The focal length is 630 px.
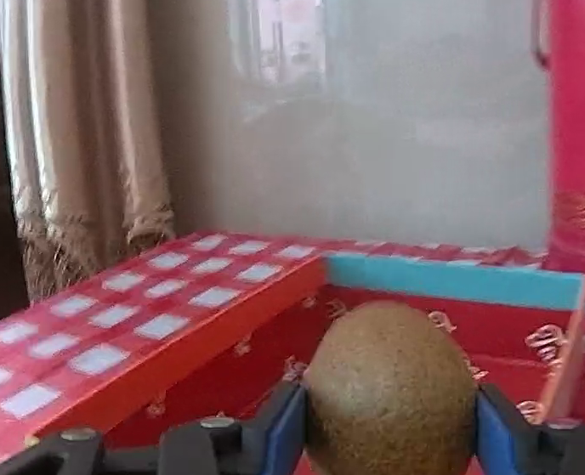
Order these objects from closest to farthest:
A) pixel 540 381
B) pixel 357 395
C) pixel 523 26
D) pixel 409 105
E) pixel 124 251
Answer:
1. pixel 357 395
2. pixel 540 381
3. pixel 523 26
4. pixel 409 105
5. pixel 124 251

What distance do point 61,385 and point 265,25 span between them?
0.456 m

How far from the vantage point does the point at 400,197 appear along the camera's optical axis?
0.639 meters

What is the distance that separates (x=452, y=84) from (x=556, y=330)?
12.67 inches

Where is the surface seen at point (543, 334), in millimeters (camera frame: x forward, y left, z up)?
(333, -140, -55)

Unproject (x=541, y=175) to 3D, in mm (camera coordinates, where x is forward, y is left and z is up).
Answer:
(554, -229, 59)

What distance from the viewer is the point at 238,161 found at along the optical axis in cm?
73.9

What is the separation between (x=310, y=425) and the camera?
0.421ft

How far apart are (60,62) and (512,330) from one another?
1.872 feet

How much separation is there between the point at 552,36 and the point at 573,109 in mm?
60

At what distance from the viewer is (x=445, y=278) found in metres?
0.361

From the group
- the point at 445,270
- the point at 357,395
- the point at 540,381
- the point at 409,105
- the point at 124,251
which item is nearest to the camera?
the point at 357,395

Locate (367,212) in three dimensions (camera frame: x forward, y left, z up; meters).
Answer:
(0.664, -0.079, 0.027)

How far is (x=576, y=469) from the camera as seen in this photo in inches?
2.96

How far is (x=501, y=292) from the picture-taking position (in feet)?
1.124

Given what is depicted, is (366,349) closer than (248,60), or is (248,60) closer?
(366,349)

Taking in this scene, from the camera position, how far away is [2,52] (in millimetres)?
701

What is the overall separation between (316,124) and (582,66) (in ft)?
1.086

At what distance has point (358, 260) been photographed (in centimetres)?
38.8

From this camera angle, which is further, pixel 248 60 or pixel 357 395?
pixel 248 60

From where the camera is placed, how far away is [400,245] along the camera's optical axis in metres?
0.604

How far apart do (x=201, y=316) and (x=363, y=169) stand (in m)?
0.265

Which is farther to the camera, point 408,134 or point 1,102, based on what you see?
point 1,102
